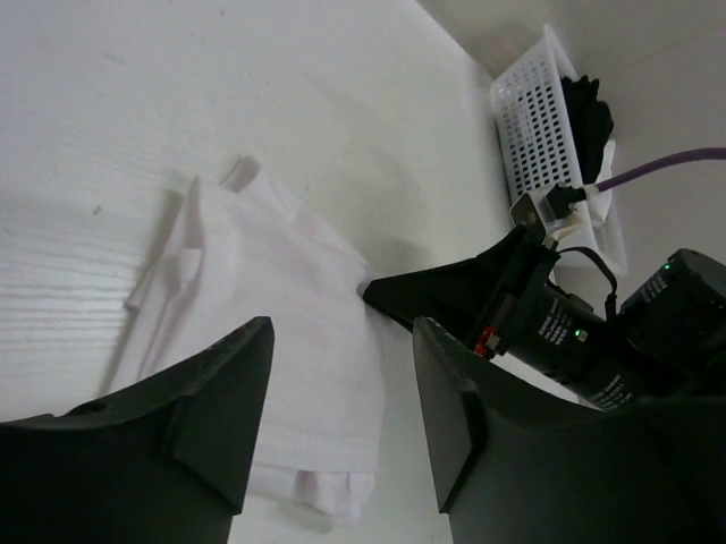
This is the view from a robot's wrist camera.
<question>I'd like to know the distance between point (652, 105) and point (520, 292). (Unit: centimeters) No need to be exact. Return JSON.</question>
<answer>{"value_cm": 65}</answer>
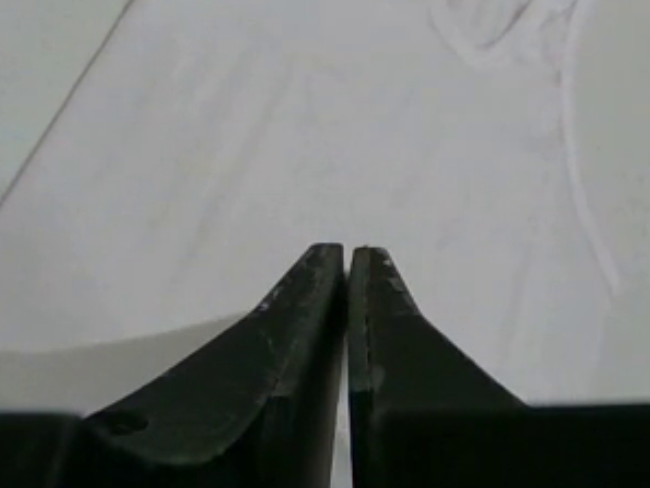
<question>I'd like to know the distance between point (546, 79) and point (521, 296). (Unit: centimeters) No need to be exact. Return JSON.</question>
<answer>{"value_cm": 15}</answer>
